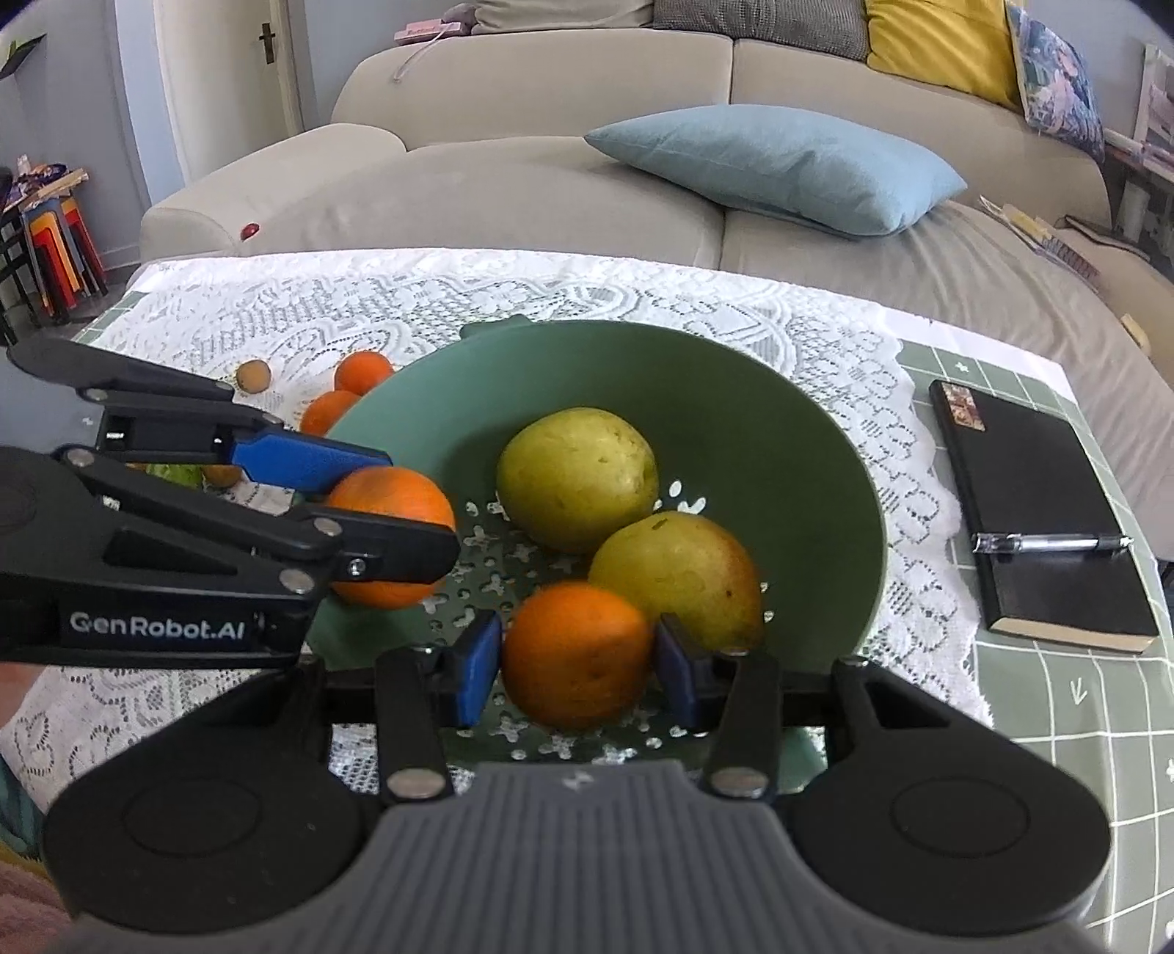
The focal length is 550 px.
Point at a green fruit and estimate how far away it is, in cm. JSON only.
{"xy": [577, 475], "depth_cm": 21.3}
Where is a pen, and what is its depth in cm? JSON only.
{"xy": [984, 541], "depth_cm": 22.7}
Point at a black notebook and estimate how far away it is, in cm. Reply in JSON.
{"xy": [1025, 475], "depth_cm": 26.5}
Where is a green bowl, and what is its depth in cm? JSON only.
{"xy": [743, 445], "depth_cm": 22.3}
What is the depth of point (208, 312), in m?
0.47
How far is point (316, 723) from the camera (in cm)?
7.1
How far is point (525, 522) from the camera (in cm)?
22.8
